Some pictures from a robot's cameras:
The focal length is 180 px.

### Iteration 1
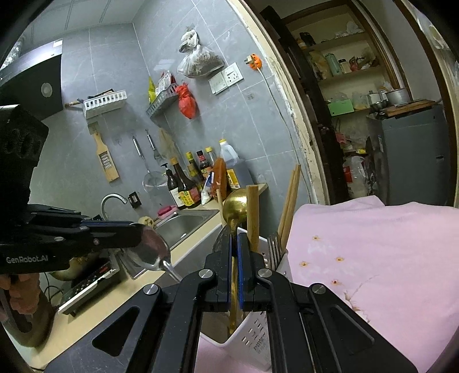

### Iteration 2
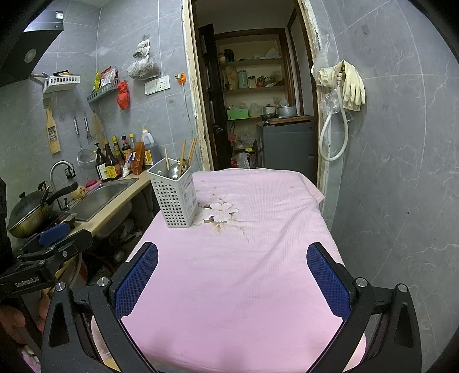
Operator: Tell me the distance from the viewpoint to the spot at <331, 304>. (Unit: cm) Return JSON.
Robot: {"result_cm": 6.5}
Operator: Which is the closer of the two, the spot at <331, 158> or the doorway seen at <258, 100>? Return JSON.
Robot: {"result": "spot at <331, 158>"}
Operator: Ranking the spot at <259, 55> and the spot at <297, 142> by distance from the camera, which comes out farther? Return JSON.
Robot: {"result": "spot at <259, 55>"}
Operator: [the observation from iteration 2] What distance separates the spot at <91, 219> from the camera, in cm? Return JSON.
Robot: {"result_cm": 52.3}
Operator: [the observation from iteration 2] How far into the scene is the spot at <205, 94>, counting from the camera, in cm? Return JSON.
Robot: {"result_cm": 97.1}
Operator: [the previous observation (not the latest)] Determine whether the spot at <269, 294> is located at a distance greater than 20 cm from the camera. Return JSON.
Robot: {"result": false}
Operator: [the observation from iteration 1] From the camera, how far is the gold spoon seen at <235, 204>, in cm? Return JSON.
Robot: {"result_cm": 14.0}
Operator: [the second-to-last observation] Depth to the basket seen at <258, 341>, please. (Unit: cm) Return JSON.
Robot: {"result_cm": 11.9}
